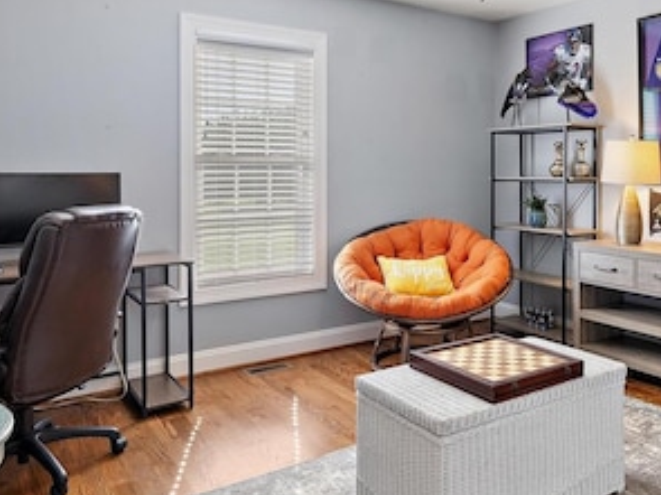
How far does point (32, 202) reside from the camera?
3472mm

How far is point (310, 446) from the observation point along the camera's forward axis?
118 inches

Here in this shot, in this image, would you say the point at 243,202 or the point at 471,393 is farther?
the point at 243,202

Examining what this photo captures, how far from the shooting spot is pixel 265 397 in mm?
3623

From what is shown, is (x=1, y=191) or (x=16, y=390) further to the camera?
(x=1, y=191)

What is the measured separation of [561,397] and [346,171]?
267 centimetres

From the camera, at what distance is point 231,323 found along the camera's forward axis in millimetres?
4183

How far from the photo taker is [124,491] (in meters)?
2.70

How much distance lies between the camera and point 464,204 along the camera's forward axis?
5007mm

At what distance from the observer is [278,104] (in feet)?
13.8

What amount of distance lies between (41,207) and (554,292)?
3478 mm

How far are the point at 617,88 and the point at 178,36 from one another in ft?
9.43

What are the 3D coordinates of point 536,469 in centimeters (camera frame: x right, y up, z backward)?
(70, -74, -209)

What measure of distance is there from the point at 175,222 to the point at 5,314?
1.48 metres

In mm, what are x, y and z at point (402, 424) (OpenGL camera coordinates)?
(248, -563, -2066)

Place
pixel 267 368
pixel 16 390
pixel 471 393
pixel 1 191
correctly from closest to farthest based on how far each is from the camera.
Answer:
pixel 471 393 < pixel 16 390 < pixel 1 191 < pixel 267 368

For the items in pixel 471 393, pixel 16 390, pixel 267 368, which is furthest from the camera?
pixel 267 368

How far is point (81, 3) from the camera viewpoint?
357 cm

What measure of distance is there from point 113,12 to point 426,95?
7.36 feet

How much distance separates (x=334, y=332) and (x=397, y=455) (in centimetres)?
244

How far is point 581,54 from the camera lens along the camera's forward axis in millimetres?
4153

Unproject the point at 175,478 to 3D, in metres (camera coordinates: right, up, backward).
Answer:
(-0.59, -0.92, -2.77)

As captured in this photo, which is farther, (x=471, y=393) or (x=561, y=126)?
(x=561, y=126)
